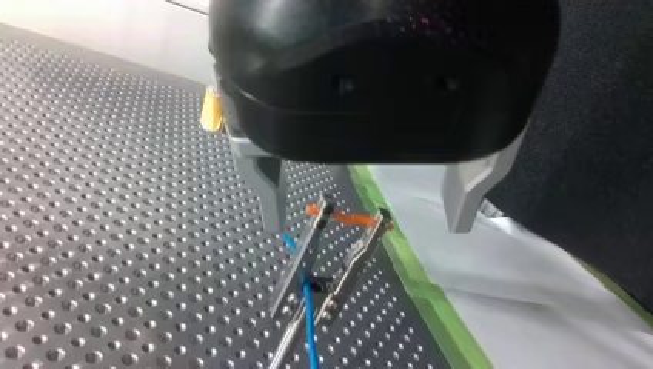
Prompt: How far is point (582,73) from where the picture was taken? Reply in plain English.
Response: The picture puts point (582,73) at a depth of 30.4 inches.

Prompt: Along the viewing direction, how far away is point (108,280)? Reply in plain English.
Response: In this image, the depth of point (108,280) is roughly 13.1 inches.

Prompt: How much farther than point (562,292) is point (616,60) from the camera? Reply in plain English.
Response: The difference in camera distance, point (616,60) minus point (562,292), is 4.1 inches.

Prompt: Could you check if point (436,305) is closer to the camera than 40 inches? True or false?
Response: true

